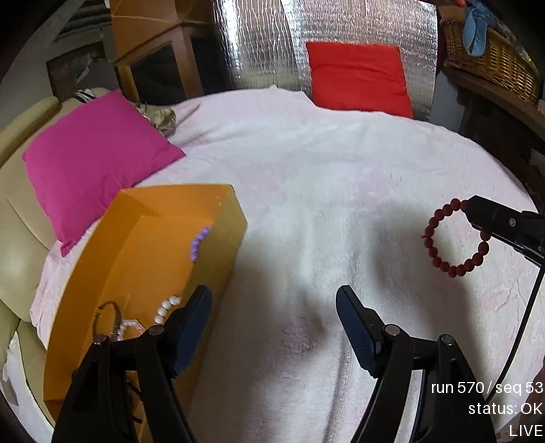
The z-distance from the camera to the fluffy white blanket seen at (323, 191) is 28.2 centimeters.
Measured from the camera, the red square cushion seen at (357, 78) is 57.5 centimeters away.
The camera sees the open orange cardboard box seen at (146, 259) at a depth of 23.8 centimeters.
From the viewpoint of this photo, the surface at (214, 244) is 17.4 centimeters away.
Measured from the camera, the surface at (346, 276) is 19.4 centimeters away.
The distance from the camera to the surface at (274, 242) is 23.5 centimeters.
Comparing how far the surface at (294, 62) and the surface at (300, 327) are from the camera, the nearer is the surface at (300, 327).
